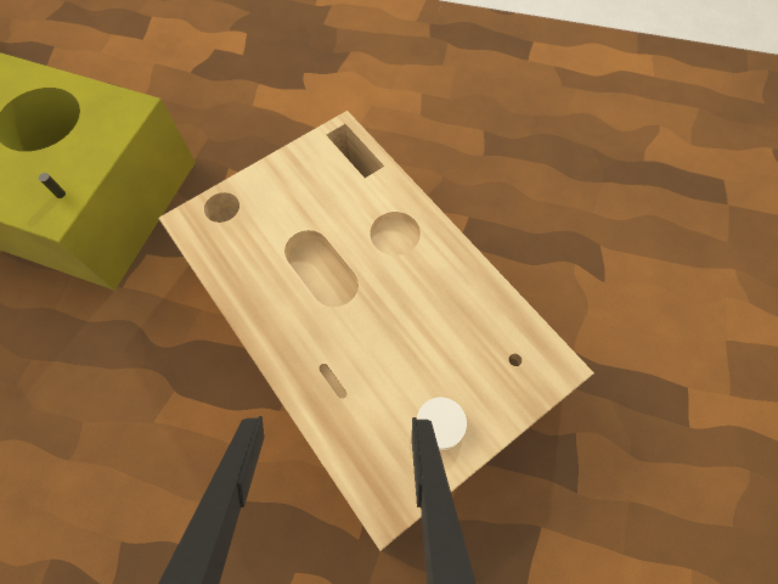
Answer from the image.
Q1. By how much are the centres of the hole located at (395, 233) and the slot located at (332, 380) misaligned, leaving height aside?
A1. 82 mm.

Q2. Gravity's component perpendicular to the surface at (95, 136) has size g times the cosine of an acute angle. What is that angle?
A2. 0 degrees.

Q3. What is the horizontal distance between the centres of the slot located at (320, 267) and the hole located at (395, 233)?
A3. 42 mm.

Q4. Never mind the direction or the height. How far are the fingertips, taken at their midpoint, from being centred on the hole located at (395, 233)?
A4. 114 mm.

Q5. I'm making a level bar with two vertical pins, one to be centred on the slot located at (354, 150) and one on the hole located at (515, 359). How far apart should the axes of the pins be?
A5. 143 mm.

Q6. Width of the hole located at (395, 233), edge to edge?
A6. 26 mm.

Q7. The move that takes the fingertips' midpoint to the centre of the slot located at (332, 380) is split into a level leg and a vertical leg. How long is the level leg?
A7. 38 mm.

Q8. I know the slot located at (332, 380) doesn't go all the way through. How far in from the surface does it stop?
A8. 4 mm.

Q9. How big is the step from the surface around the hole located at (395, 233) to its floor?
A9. 7 mm.

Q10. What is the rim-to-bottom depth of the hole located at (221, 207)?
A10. 16 mm.

